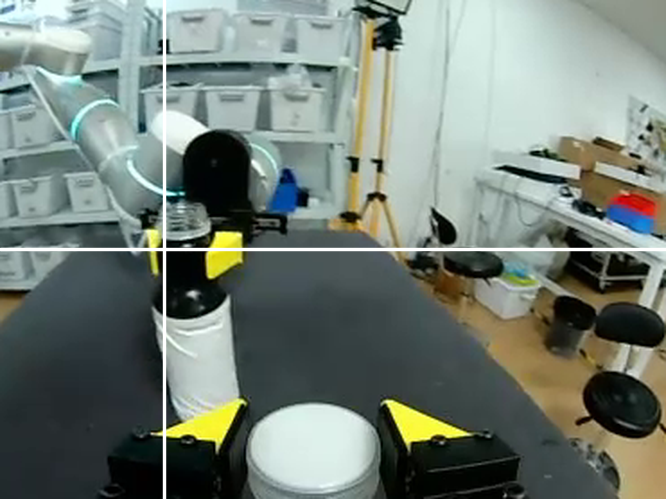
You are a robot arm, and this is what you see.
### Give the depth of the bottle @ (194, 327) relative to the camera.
about 0.26 m

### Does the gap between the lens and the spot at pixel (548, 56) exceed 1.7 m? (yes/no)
yes

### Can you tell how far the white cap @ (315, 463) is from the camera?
about 0.09 m

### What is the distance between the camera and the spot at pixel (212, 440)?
about 0.08 m

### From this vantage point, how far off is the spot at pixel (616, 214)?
about 1.60 m

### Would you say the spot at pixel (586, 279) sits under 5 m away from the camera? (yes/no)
yes

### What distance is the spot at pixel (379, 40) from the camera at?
about 1.92 m

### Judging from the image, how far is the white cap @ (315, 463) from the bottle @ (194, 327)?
about 0.20 m

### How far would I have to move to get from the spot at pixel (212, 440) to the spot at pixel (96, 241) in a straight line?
about 0.86 m

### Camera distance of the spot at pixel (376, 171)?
about 2.42 m

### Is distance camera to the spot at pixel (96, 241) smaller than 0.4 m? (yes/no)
no

